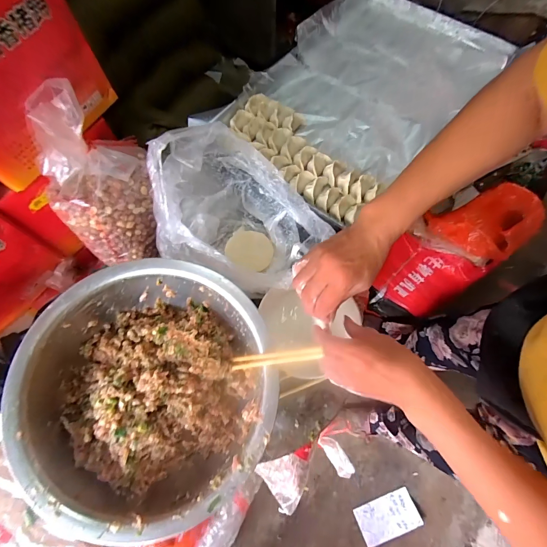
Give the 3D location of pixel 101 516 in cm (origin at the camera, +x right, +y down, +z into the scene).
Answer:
(-19.2, 27.0, 33.4)

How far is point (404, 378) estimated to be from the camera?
31.9 cm

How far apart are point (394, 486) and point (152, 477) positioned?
3.027ft

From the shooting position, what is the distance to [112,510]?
344mm

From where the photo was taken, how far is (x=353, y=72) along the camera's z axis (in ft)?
2.203

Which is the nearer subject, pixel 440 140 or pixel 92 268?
pixel 440 140

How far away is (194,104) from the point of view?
1.391m

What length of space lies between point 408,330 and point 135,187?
3.173ft

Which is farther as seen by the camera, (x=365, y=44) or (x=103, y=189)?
(x=365, y=44)

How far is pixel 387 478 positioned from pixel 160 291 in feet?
3.274

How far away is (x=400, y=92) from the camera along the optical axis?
2.145 feet

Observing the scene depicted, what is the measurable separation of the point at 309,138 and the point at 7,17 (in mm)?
444

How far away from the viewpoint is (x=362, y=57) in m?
0.692

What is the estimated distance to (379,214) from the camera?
34.7cm

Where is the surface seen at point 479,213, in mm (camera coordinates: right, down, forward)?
(542, -156, 845)

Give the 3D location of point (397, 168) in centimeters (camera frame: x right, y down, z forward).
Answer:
(22.7, -19.2, 58.8)

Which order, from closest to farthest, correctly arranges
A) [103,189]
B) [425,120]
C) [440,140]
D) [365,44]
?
[440,140]
[103,189]
[425,120]
[365,44]

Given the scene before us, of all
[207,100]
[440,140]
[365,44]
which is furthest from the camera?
[207,100]

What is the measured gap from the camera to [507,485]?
25.2cm

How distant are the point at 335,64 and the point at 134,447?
31.24 inches

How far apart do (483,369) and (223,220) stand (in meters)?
0.457

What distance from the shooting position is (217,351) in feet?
1.506

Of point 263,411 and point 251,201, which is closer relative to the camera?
point 263,411
